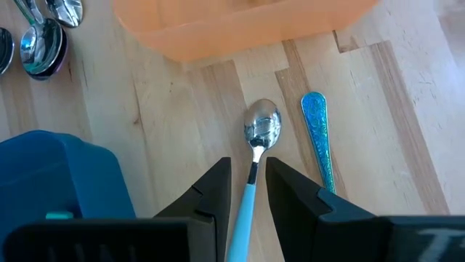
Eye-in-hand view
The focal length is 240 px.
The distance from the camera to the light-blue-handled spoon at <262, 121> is 192 millimeters.
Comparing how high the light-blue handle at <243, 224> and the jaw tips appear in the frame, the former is lower.
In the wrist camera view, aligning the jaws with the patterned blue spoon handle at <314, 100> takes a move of 56 millimeters to the right and 10 millimeters up.
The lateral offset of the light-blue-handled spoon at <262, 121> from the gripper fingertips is 14 millimeters to the right.
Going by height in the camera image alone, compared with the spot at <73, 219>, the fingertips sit higher.
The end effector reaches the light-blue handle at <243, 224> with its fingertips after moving 2 millimeters to the left, 78 millimeters down and 50 millimeters forward.
